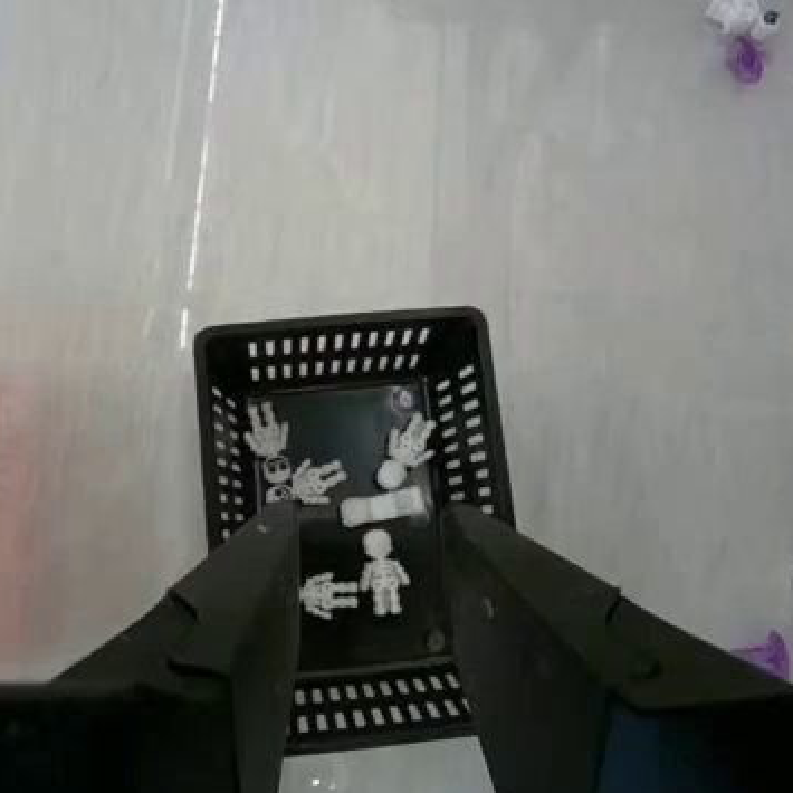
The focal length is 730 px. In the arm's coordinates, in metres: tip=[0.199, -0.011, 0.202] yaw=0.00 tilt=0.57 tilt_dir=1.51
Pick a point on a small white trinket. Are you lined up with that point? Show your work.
Small white trinket: at (383, 577)
Going straight down, the gripper lands at: (316, 557)
Error right in the image ~ 0.027 m
Error up in the image ~ -0.008 m
Image right, in the arm's axes = (cos(yaw), sin(yaw)) = (cos(0.00), sin(0.00)) = (1.000, 0.000)
Image up, in the arm's axes = (-sin(yaw), cos(yaw)) = (0.000, 1.000)
Move = error right * image right + error up * image up = 0.027 * (1.000, 0.000) + (-0.008) * (0.000, 1.000) = (0.027, -0.008) m
New position = tip + move = (0.199, -0.011) + (0.027, -0.008) = (0.226, -0.019) m
Length of the move = sqrt(0.027**2 + (-0.008)**2) = 0.028 m
Lined up (within 0.02 m)? 0.028 >= 0.02, so no
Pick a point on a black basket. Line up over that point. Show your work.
Black basket: at (349, 371)
Going straight down, the gripper lands at: (316, 557)
Error right in the image ~ 0.014 m
Error up in the image ~ 0.079 m
Image right, in the arm's axes = (cos(yaw), sin(yaw)) = (cos(0.00), sin(0.00)) = (1.000, 0.000)
Image up, in the arm's axes = (-sin(yaw), cos(yaw)) = (0.000, 1.000)
Move = error right * image right + error up * image up = 0.014 * (1.000, 0.000) + 0.079 * (0.000, 1.000) = (0.014, 0.079) m
New position = tip + move = (0.199, -0.011) + (0.014, 0.079) = (0.213, 0.068) m
Length of the move = sqrt(0.014**2 + 0.079**2) = 0.080 m
Already lined up (within 0.02 m)? 0.080 >= 0.02, so no
